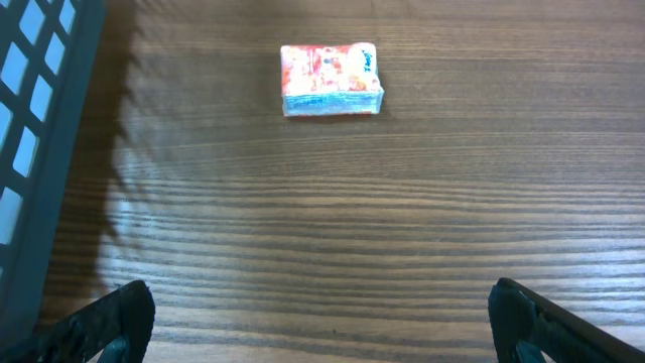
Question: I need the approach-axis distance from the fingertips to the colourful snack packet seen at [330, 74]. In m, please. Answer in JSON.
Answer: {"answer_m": 0.178}

